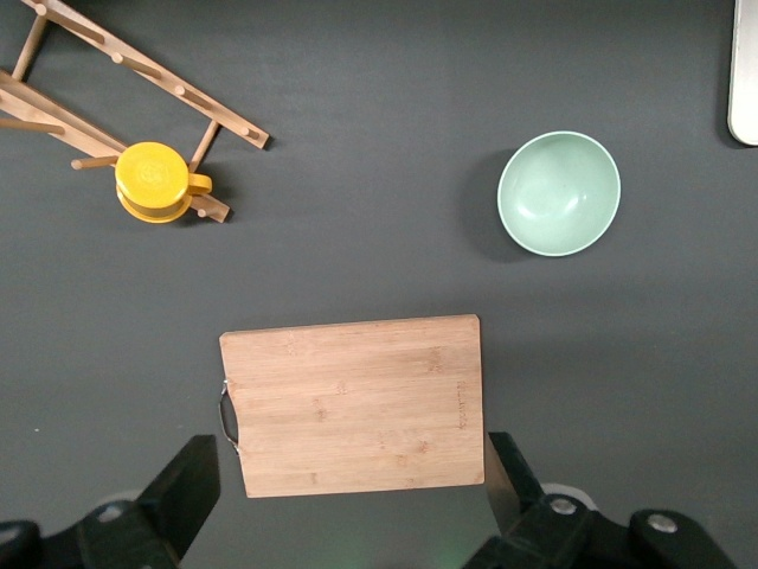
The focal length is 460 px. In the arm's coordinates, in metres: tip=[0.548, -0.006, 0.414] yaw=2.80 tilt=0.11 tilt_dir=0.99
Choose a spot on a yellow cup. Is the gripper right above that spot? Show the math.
Yellow cup: pixel (156, 186)
Where the gripper would land: (382, 274)
Offset right in the picture ~ -0.219 m
Offset up in the picture ~ 0.111 m
Picture right, in the arm's axes = (cos(yaw), sin(yaw)) = (cos(2.80), sin(2.80)) = (-0.942, 0.335)
Picture up, in the arm's axes = (-sin(yaw), cos(yaw)) = (-0.335, -0.942)
Move = offset right * picture right + offset up * picture up = -0.219 * (-0.942, 0.335) + 0.111 * (-0.335, -0.942) = (0.169, -0.178) m
New position = tip + move = (0.548, -0.006) + (0.169, -0.178) = (0.717, -0.184) m
Distance to move = sqrt(0.169**2 + (-0.178)**2) = 0.245 m
Lined up (within 0.02 m)? 0.245 >= 0.02, so no
